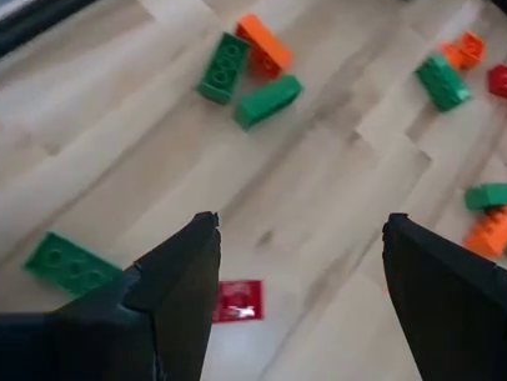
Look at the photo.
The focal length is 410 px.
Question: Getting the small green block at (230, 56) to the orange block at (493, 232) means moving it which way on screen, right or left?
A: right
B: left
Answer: A: right

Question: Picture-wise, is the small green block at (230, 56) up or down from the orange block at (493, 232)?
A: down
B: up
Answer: B: up

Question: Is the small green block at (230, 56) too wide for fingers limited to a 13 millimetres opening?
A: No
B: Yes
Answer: B: Yes

